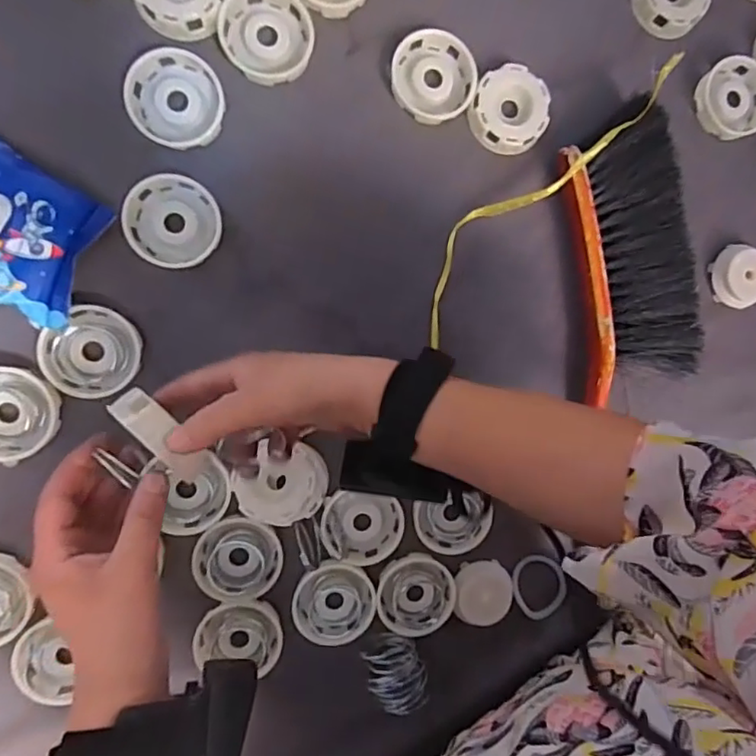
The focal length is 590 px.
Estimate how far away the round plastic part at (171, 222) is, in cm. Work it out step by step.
Edges: (120, 221), (223, 221)
Physical size: about 7.2 cm
Size in the image = 223 - 120 = 103 px
Depth = focal length * physical size / size in the image = 590 * 7.2 / 103 = 41.2 cm
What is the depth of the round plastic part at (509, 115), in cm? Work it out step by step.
Edges: (509, 62), (509, 155)
Physical size: about 7.1 cm
Size in the image = 155 - 62 = 93 px
Depth = focal length * physical size / size in the image = 590 * 7.1 / 93 = 45.0 cm
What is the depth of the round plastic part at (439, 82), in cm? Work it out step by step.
Edges: (434, 28), (434, 124)
Physical size: about 7.2 cm
Size in the image = 124 - 28 = 96 px
Depth = focal length * physical size / size in the image = 590 * 7.2 / 96 = 44.2 cm
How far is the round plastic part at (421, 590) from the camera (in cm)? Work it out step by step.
Edges: (415, 552), (415, 638)
Physical size: about 6.8 cm
Size in the image = 638 - 552 = 86 px
Depth = focal length * physical size / size in the image = 590 * 6.8 / 86 = 46.7 cm
